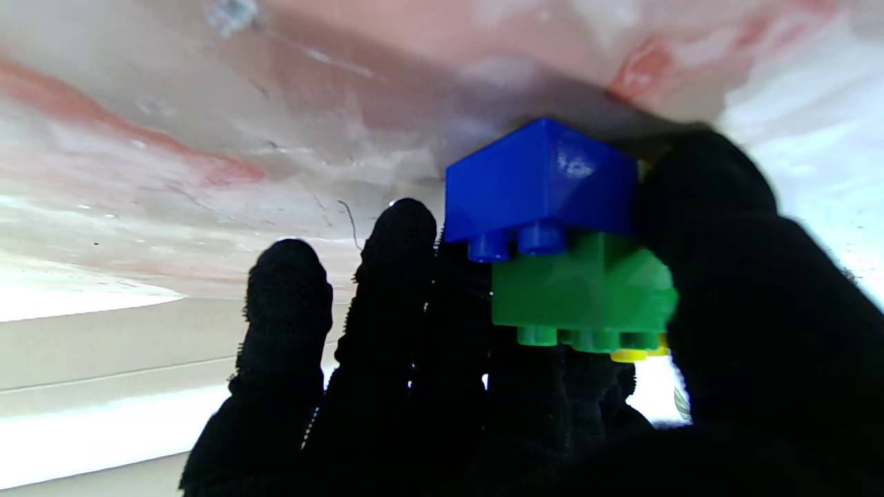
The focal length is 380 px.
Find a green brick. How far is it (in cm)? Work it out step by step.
Pixel: (594, 292)
Opposite edges: (584, 235), (584, 351)
Apparent span = 351 - 235 = 116 px
True span ≈ 2.4 cm
Depth = focal length * true span / apparent span = 380 * 2.4 / 116 = 7.9 cm
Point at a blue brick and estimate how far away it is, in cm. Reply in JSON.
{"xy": [544, 185], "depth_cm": 6.7}
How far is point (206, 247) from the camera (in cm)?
18.0
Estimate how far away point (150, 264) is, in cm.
22.1
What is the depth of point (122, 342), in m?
0.351
